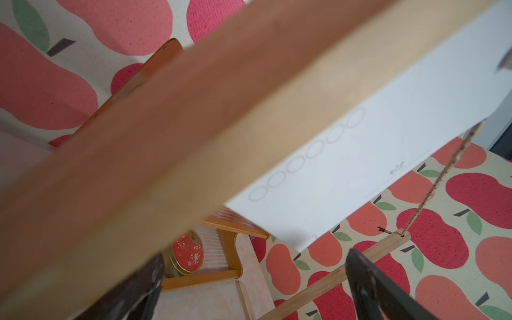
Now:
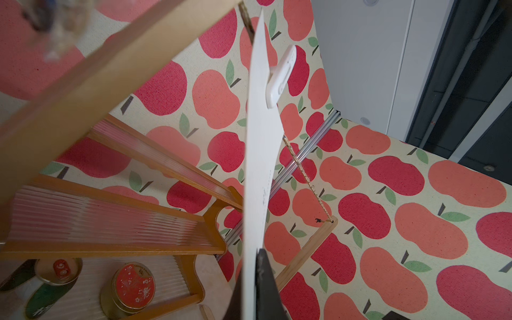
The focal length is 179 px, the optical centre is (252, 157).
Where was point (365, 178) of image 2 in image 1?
[440, 193]
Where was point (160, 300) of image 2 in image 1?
[204, 268]
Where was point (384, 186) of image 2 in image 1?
[467, 208]
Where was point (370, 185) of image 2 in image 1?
[445, 203]
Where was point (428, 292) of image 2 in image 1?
out of view
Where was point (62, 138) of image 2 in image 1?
moved
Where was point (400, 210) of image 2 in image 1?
[486, 243]
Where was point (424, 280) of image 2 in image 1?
out of view
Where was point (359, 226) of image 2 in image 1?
[421, 247]
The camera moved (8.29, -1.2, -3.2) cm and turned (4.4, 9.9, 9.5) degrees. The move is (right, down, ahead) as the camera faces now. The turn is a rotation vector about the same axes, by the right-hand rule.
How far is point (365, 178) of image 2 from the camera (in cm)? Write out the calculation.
Same point in image 1: (440, 193)
Lens distortion: small
Without the rotation = (440, 193) rotated by (-4.4, -9.9, -9.5) degrees = (390, 176)
Shift in x = 390 - 365 = 25 px
Pixels from centre = 390 - 252 = 138 px
Depth = (focal length * move right - pixels from centre * move ahead) / shift = (179 * 8.29 - 138 * (-3.2)) / 25 = (1483.91 - (-441.6)) / 25 = 1925.51 / 25 = 77.0 cm
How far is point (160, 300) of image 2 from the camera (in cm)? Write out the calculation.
Same point in image 1: (204, 268)
Lens distortion: small, but non-square pixels can throw off triangulation
Depth: about 45.9 cm
